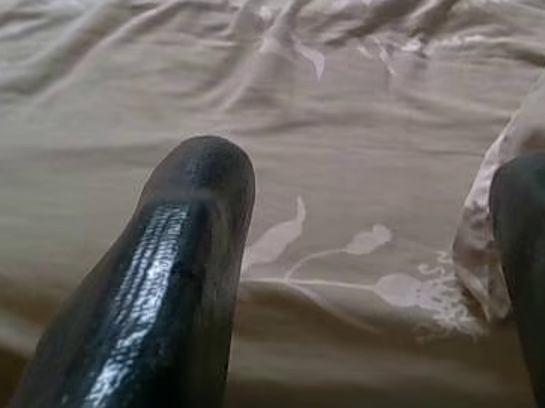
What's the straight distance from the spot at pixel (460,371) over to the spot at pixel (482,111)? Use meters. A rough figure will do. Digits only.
0.19
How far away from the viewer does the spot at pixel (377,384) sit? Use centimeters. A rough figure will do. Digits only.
39
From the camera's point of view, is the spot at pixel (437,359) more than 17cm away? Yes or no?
Yes
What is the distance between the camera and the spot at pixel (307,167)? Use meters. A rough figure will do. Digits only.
0.44
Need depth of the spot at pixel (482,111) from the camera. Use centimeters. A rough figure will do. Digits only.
44
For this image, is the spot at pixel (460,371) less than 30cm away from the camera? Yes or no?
No
